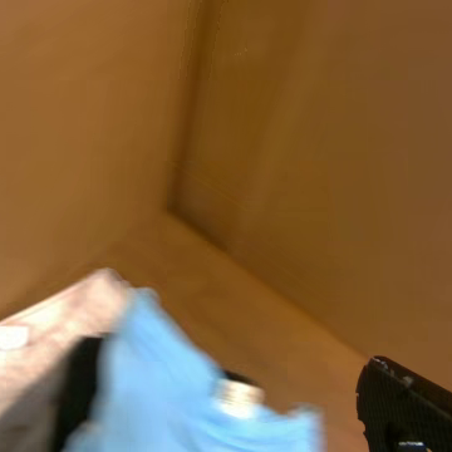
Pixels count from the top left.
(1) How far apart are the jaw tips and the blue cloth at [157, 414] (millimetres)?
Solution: approx. 159 mm
